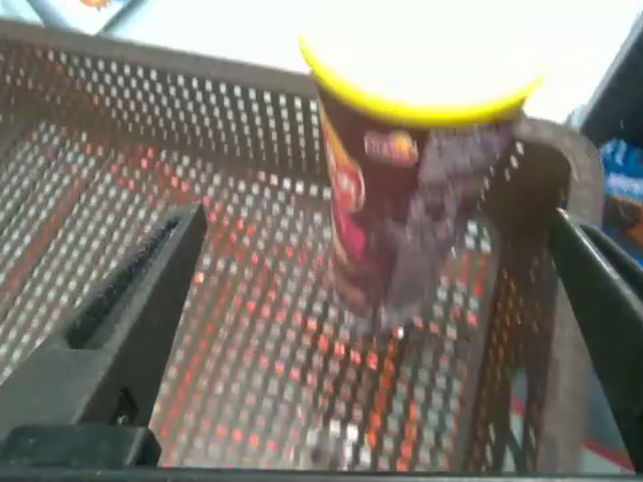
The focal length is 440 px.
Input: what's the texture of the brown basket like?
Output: it's covered in rows of small holes, like a mesh.
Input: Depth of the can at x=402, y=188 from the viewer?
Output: It's roughly 127 millimeters from the lens.
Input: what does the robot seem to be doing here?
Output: picking from or placing into a basket
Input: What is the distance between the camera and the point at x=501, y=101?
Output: Maybe 101 millimeters.
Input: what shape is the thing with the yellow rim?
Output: it's roughly a cylinder with a round top.
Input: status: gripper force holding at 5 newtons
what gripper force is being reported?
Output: 5 newtons
